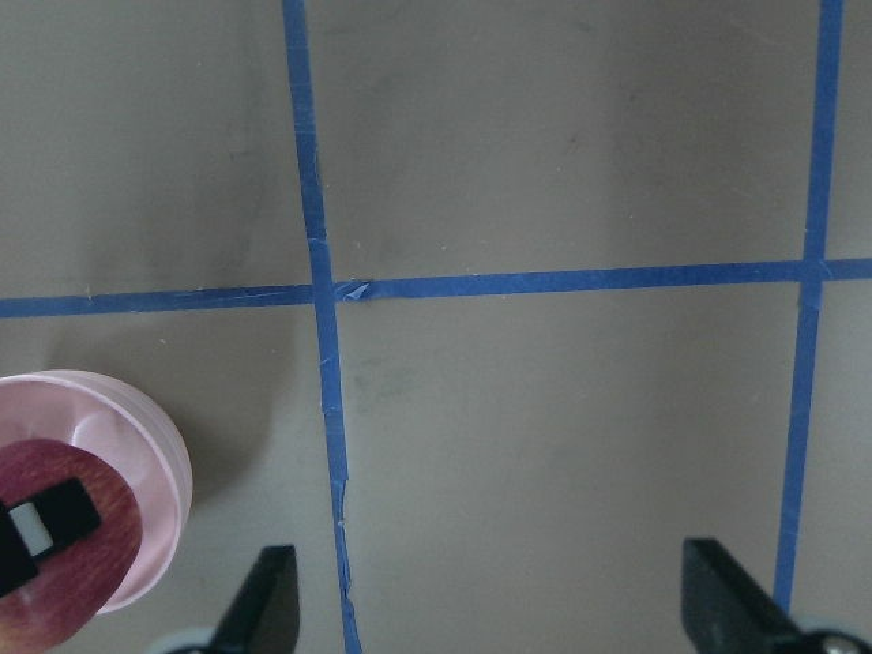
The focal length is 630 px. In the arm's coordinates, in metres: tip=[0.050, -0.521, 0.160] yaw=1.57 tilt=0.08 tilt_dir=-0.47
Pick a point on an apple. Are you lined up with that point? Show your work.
Apple: pixel (44, 612)
Where the gripper would land: (476, 390)
Gap right in the image ≈ -0.156 m
Gap up in the image ≈ -0.049 m
Image right, in the arm's axes = (cos(yaw), sin(yaw)) = (cos(1.57), sin(1.57)) = (0.001, 1.000)
Image up, in the arm's axes = (-sin(yaw), cos(yaw)) = (-1.000, 0.001)
Move = gap right * image right + gap up * image up = -0.156 * (0.001, 1.000) + (-0.049) * (-1.000, 0.001) = (0.049, -0.156) m
Target = tip + move = (0.050, -0.521) + (0.049, -0.156) = (0.099, -0.677) m
Length of the move = sqrt(0.049^2 + (-0.156)^2) = 0.164 m
Lined up (within 0.02 m)? 0.164 >= 0.02, so no
